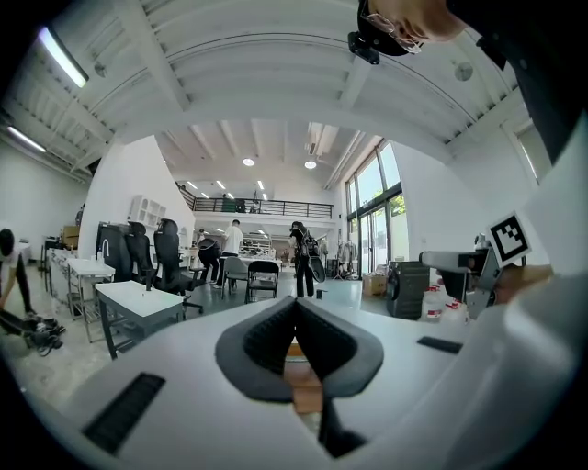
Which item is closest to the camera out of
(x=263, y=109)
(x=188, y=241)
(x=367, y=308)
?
(x=263, y=109)

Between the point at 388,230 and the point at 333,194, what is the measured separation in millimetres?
4118

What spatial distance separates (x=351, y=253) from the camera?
4.782 meters

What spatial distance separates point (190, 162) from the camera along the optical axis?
6.105 meters

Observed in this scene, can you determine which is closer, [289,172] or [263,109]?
[263,109]

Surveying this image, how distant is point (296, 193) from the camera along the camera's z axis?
22.685 feet

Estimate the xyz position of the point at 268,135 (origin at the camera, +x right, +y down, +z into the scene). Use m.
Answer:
(-1.032, -4.081, 5.088)

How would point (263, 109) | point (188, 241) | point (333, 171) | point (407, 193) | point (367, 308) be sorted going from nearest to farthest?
point (263, 109), point (367, 308), point (407, 193), point (188, 241), point (333, 171)

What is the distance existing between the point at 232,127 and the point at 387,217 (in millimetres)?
6520

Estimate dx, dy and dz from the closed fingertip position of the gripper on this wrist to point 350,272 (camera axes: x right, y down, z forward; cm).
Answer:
(205.9, 139.8, 458.3)

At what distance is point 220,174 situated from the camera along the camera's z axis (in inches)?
252.63

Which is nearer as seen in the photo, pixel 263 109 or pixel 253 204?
pixel 263 109

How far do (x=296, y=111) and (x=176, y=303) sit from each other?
78.23 inches

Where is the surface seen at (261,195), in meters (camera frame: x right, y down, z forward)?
(-1.671, -1.903, 7.025)

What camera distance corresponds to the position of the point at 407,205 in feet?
7.903

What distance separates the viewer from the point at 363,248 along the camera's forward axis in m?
4.565

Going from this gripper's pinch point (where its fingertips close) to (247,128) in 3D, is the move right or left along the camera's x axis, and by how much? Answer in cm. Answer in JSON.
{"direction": "left", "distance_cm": 189.4}

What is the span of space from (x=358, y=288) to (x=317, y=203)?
4650 millimetres

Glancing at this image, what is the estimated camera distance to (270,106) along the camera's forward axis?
1.100 metres

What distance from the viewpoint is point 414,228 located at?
2220 millimetres

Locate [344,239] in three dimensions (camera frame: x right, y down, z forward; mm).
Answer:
(2168, 298, 5708)

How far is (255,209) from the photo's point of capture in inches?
264.11

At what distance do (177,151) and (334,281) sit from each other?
920.8cm

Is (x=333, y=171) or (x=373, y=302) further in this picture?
(x=333, y=171)

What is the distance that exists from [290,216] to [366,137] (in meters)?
4.488

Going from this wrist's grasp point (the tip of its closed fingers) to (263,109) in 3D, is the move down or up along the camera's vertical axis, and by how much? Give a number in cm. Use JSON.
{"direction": "up", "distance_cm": 130.4}

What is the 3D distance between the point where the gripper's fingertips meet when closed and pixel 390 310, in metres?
2.468
